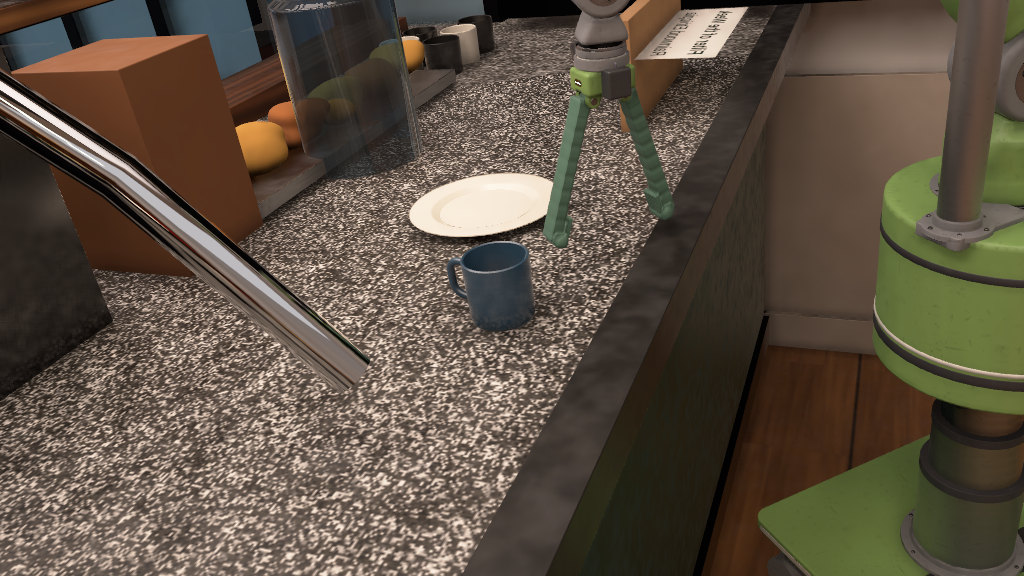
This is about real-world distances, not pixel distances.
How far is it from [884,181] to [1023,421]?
1421mm

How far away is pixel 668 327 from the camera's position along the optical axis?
1.069 meters

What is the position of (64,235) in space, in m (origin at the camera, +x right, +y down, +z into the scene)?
(-0.627, -0.074, 1.219)

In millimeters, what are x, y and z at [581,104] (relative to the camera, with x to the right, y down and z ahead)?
(87, -230, 1091)

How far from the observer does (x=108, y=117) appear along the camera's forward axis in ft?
4.264

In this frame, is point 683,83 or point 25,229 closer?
point 25,229

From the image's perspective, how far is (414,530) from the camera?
83.4 cm

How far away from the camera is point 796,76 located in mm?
2593

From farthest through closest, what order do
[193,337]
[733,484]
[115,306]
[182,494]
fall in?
[733,484]
[115,306]
[193,337]
[182,494]

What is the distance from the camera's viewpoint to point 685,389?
1.818 m

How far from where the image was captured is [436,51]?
2.256 meters

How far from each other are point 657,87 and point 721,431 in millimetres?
962

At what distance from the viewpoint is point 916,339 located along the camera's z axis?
1.244m

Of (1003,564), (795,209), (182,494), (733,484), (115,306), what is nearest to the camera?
(182,494)

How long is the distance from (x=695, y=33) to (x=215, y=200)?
1.011 m

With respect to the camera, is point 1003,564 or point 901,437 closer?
point 1003,564

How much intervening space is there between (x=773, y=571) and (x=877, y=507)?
0.753ft

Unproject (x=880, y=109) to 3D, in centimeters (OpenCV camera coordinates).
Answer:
(108.0, -52.3, 254.9)

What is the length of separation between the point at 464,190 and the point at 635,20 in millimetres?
481

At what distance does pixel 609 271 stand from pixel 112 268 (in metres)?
0.846

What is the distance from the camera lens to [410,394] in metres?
1.035

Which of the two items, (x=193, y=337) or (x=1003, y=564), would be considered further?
(x=1003, y=564)

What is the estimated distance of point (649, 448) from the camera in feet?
5.090
